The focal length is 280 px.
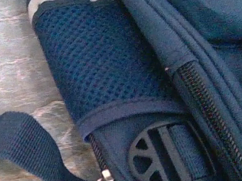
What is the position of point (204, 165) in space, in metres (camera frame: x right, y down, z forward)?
(0.033, 0.031, 0.120)

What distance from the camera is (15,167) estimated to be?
142mm

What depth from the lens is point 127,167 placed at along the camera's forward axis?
4.62 inches

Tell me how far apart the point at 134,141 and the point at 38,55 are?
9.4cm

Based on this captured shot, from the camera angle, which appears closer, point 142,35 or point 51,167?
point 51,167

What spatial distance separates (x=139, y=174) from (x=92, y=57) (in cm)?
5.9

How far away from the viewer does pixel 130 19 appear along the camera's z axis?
0.157 metres

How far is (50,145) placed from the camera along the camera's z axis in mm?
133

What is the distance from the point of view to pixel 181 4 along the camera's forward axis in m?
0.143

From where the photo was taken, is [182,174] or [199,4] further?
[199,4]

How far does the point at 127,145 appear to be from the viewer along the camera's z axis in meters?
0.122

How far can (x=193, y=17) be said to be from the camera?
0.141m

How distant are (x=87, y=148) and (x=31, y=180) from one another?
3.6cm

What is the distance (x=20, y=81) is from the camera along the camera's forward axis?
0.548 ft

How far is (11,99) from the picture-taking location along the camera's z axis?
0.160 meters

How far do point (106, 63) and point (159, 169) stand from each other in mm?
54

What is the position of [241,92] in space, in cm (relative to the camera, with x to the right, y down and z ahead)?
(4.7, 0.1, 12.0)

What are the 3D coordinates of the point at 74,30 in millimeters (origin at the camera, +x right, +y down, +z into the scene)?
(-24, -30, 145)

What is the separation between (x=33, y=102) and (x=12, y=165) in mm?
39

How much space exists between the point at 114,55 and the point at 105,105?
0.027 metres

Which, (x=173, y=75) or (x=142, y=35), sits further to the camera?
(x=142, y=35)
